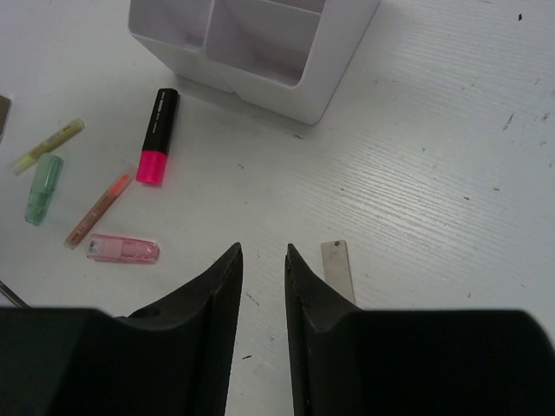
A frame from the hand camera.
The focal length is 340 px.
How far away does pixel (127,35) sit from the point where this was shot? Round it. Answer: 41 centimetres
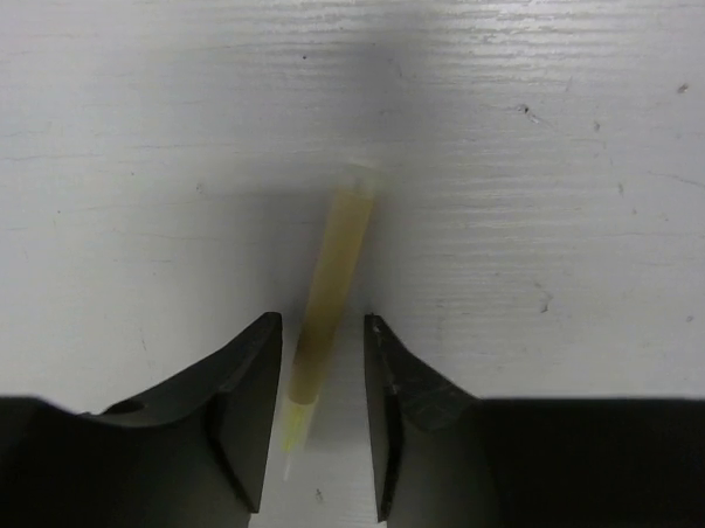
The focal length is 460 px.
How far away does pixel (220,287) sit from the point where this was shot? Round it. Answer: 15 centimetres
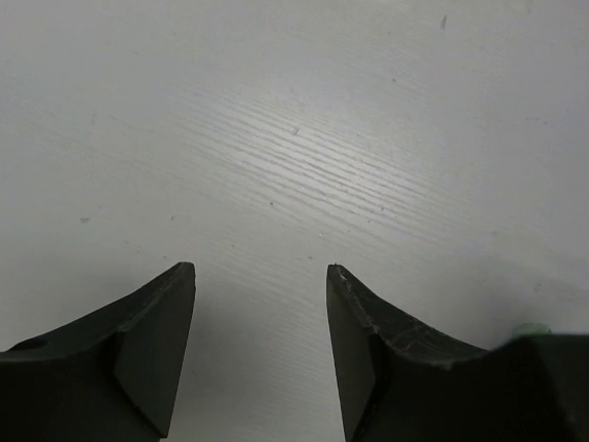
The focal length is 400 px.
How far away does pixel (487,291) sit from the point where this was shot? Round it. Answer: 28 centimetres
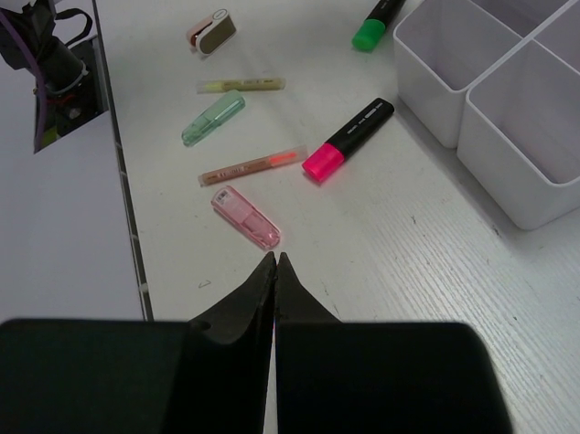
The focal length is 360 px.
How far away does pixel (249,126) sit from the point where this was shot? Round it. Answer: 40 centimetres
